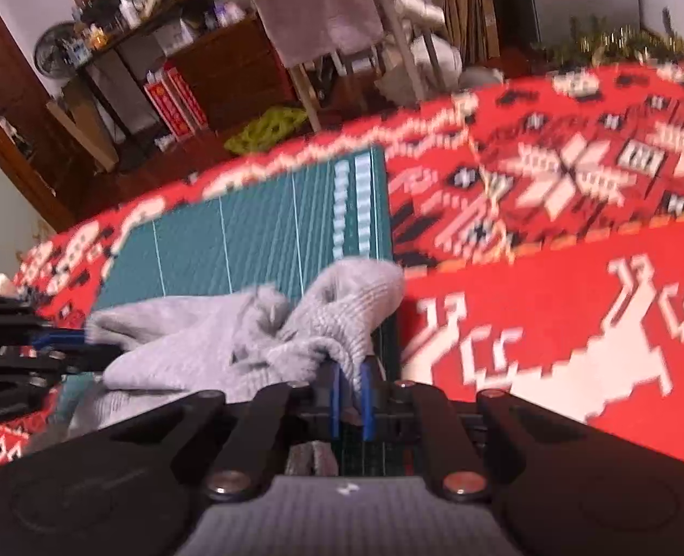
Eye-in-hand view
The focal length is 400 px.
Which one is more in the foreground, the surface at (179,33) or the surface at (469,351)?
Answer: surface at (469,351)
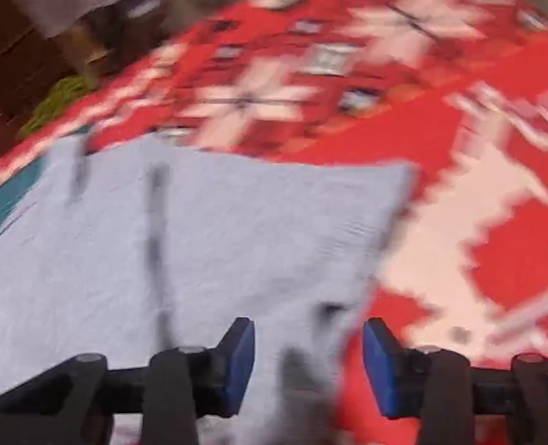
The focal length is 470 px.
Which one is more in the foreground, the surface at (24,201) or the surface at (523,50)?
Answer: surface at (523,50)
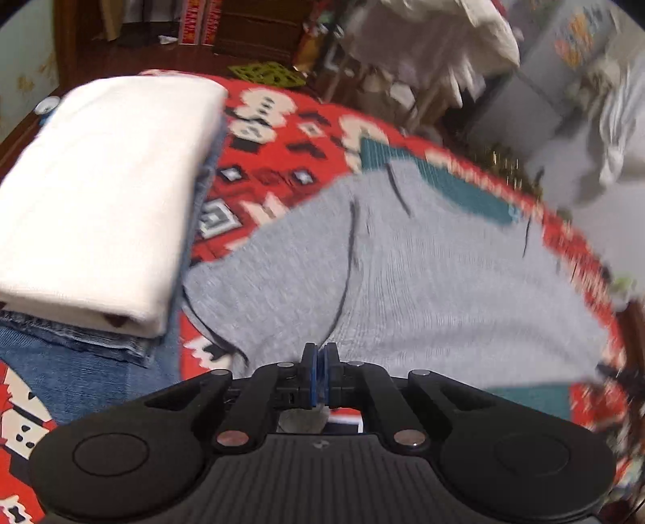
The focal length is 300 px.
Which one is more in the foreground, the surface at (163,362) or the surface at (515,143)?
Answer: surface at (163,362)
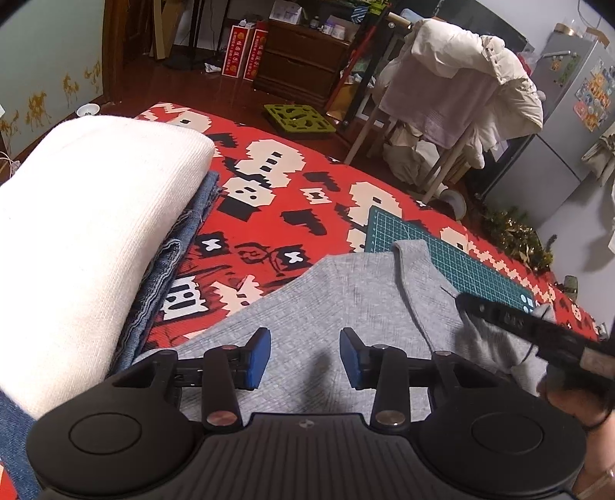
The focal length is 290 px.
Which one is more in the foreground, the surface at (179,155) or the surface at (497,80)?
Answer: surface at (179,155)
